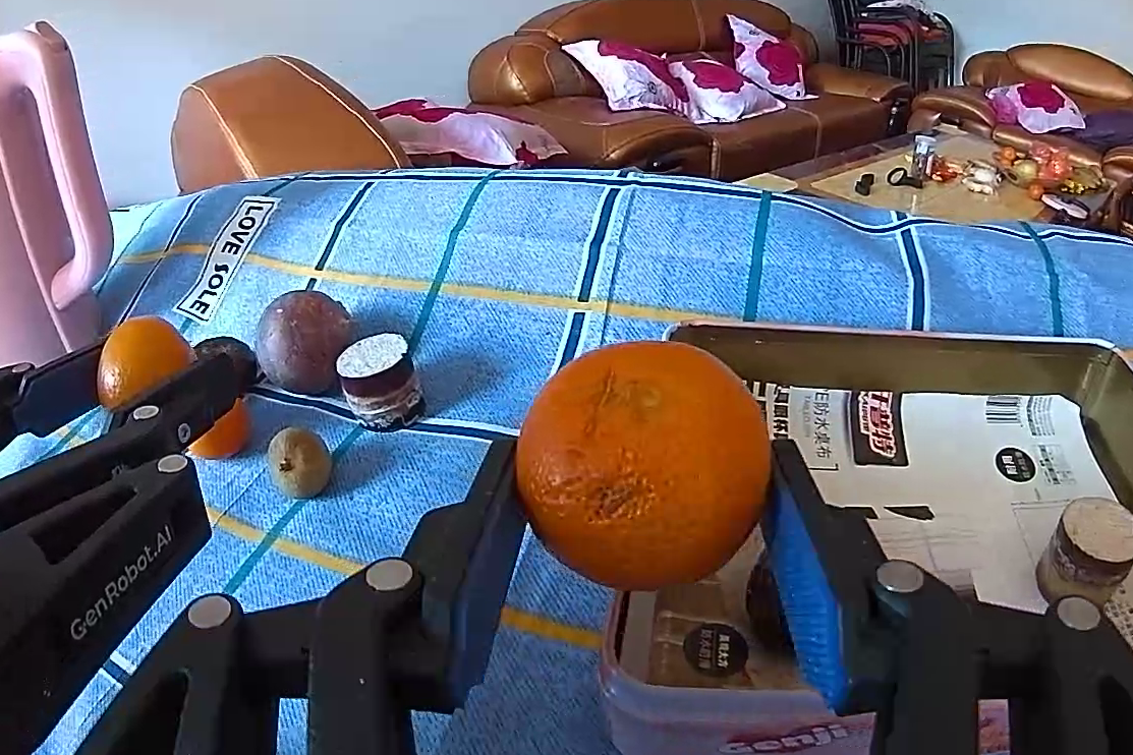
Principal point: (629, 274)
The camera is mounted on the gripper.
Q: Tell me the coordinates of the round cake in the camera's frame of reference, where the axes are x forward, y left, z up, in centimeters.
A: (24.0, 10.6, -3.7)
